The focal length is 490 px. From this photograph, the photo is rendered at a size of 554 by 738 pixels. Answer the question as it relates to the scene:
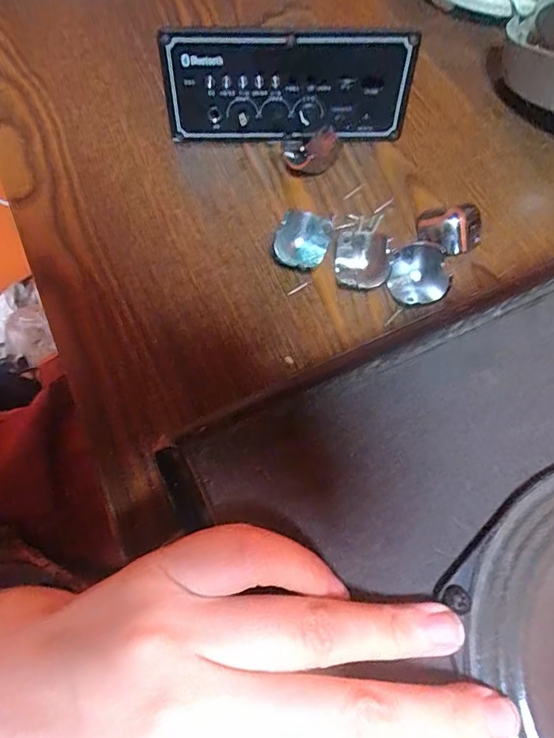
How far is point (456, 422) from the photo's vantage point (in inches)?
6.51

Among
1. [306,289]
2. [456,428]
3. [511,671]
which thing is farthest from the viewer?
[306,289]

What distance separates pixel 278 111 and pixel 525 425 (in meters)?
0.235

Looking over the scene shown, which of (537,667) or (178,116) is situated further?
(178,116)

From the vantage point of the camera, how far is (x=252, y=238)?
295 mm

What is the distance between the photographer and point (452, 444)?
0.163m

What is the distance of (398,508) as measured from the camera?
15.4 centimetres

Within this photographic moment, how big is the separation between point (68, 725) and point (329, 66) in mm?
315

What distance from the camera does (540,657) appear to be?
0.465ft

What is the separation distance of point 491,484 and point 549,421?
0.104 feet

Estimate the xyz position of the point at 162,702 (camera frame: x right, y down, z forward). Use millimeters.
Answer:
(-25, 74, 109)

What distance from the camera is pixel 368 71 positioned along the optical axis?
0.938ft

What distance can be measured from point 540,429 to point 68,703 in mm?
159

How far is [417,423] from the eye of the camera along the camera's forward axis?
0.540 feet

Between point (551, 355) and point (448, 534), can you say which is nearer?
point (448, 534)

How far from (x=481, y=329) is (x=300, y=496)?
8.9 cm

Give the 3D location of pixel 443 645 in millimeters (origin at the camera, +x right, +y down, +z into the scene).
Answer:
(45, 74, 132)

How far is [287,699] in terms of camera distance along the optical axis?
0.373 ft

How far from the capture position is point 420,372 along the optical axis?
0.170m

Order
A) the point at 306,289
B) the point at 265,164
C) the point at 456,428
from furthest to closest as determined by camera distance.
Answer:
the point at 265,164
the point at 306,289
the point at 456,428

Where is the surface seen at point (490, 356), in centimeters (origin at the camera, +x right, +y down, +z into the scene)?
(7.6, -0.5, 17.4)

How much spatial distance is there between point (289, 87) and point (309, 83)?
0.012 metres

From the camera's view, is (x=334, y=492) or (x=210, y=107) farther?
(x=210, y=107)
